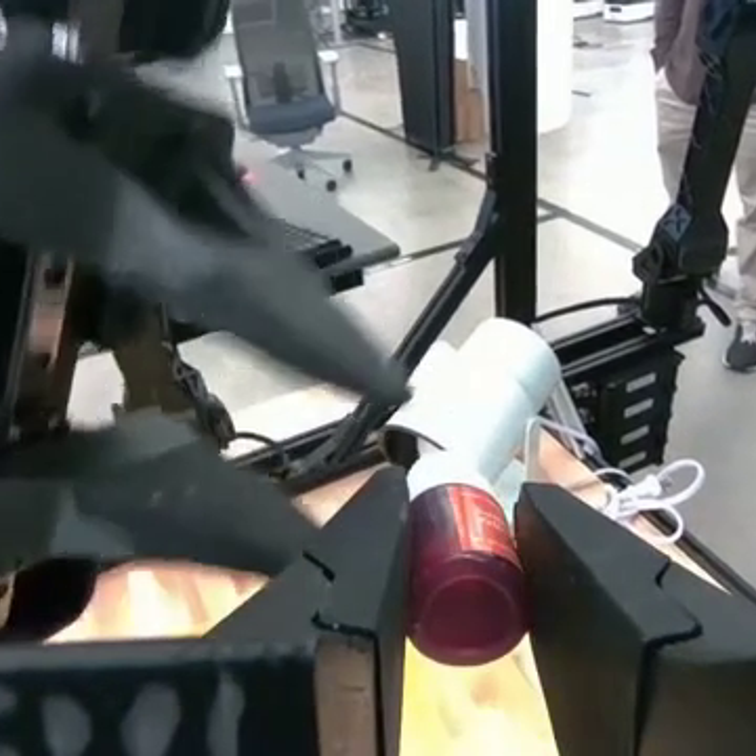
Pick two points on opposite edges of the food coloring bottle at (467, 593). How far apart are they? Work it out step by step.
Real span ≈ 3.3 cm
Edge pixels: (466, 464), (469, 664)
Apparent span = √((469 - 466)² + (664 - 464)²) = 200 px
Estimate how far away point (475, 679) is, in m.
0.517
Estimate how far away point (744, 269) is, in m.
2.172
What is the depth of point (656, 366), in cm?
85.6
